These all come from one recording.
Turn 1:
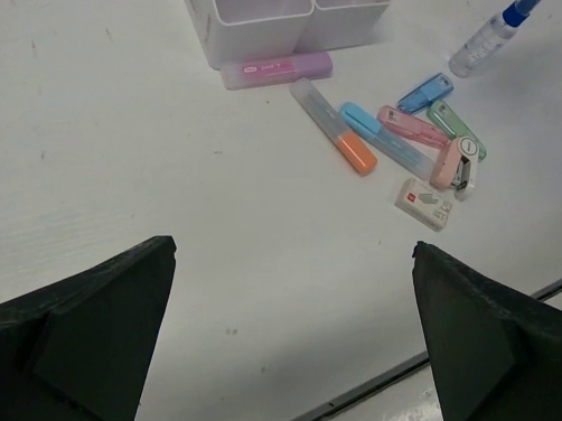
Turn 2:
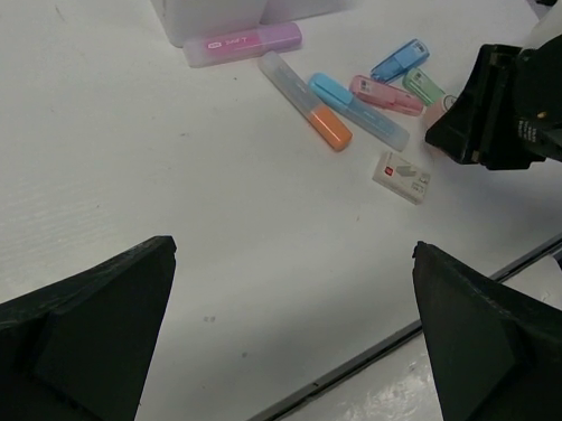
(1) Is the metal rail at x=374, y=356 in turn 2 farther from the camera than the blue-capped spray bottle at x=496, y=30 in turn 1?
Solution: No.
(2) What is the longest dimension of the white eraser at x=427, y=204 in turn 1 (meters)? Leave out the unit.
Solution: 0.057
